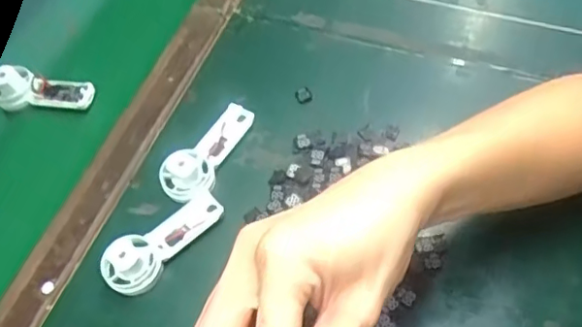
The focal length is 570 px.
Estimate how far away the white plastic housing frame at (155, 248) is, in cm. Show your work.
Endpoints: (110, 288), (207, 190)
Actual size ≈ 10.0 cm
Apparent size = √((207 - 110)² + (288 - 190)²) = 138 px
Depth = focal length × actual size / apparent size = 570 × 10.0 / 138 = 41.3 cm
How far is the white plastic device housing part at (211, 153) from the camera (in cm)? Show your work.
Endpoints: (164, 192), (254, 116)
Actual size ≈ 9.3 cm
Apparent size = √((254 - 164)² + (192 - 116)²) = 118 px
Depth = focal length × actual size / apparent size = 570 × 9.3 / 118 = 44.9 cm
